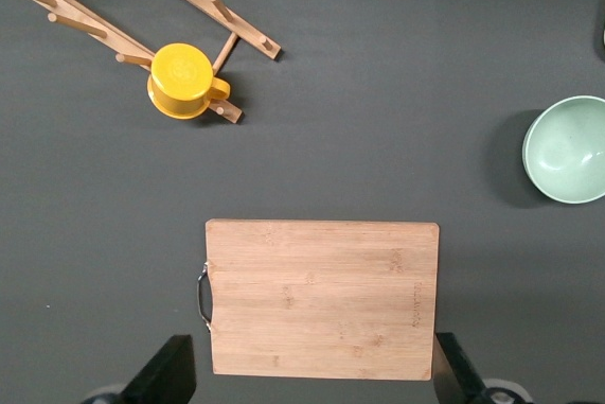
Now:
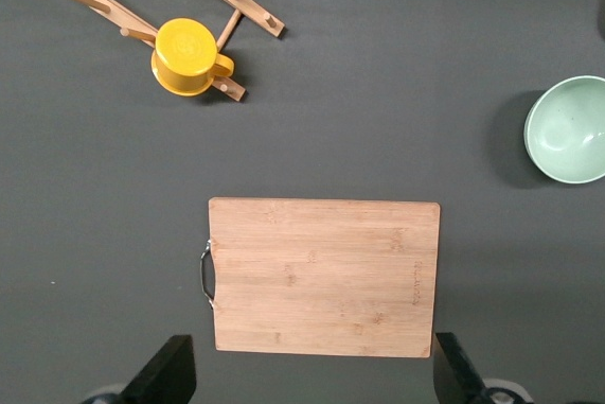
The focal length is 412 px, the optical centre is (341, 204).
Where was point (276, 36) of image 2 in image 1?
[272, 58]
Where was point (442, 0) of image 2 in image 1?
[438, 21]
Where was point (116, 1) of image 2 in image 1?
[113, 26]
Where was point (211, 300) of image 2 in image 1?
[208, 323]
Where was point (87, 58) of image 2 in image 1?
[84, 82]
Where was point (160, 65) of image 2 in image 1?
[156, 89]
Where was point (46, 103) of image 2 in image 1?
[42, 126]
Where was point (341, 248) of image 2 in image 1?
[340, 270]
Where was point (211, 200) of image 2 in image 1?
[208, 223]
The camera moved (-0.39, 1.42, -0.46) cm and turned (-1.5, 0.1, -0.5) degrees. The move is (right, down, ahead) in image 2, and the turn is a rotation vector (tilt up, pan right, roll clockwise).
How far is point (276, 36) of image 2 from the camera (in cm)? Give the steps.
Match in image 1: (272, 58)
Lens distortion: small
With the camera's turn undone = (272, 58) rotated by (1.5, -0.1, 0.5) degrees = (272, 45)
Parallax in y = 45 − 36 = 9 px, too small to triangulate
Estimated depth ≈ 54.6 cm
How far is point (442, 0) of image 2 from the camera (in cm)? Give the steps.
Match in image 1: (438, 21)
Lens distortion: small
With the camera's turn undone = (438, 21) rotated by (1.5, -0.1, 0.5) degrees = (440, 9)
Parallax in y = 9 − 0 = 9 px, too small to triangulate
Estimated depth ≈ 54.2 cm
